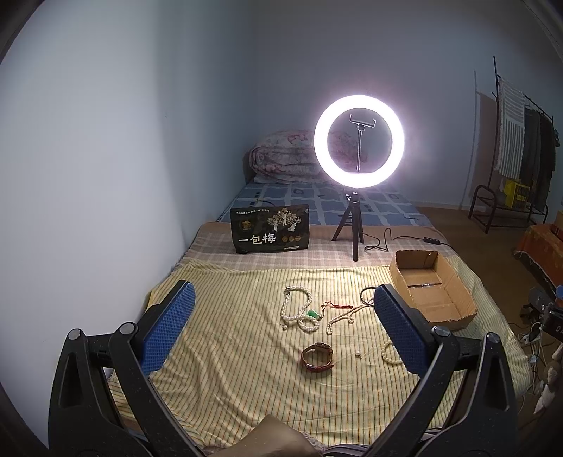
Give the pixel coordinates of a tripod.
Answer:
(359, 144)

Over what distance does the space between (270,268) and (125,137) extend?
509mm

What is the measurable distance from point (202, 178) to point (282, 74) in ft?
4.284

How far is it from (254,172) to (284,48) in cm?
113.1

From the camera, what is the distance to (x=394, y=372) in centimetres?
29.3

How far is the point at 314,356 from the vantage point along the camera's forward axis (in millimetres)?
354

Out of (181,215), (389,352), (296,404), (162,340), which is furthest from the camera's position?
(181,215)

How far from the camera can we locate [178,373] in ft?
0.985

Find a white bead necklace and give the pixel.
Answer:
(299, 309)

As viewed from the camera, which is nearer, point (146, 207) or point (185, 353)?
point (185, 353)

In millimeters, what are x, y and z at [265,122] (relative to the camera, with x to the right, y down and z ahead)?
(-143, -845, 1694)

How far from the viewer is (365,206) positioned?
3.430 feet

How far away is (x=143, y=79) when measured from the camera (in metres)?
0.366

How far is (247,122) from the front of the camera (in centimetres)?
135.4

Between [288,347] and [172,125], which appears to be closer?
[288,347]

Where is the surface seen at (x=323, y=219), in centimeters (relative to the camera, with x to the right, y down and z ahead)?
(17.5, -1.1, 91.4)

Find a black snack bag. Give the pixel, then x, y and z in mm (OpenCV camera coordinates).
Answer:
(270,229), at (-36, 21, 654)

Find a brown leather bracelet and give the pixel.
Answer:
(317, 357)

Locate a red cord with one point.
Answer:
(342, 306)

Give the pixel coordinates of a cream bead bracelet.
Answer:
(389, 353)

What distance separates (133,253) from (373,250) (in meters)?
0.694

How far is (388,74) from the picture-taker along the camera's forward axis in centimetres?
138.2

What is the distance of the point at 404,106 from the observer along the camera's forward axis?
149.3 centimetres
